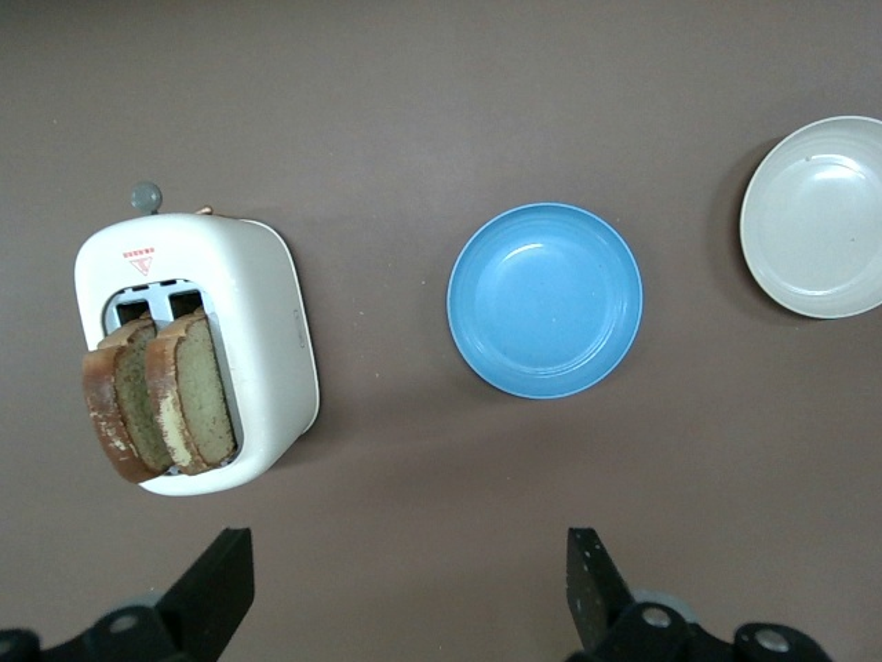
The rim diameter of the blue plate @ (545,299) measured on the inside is 0.19 m.
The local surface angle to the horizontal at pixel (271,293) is 89°.
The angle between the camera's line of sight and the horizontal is 83°.
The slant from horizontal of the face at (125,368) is 86°.
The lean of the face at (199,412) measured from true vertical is 5°.
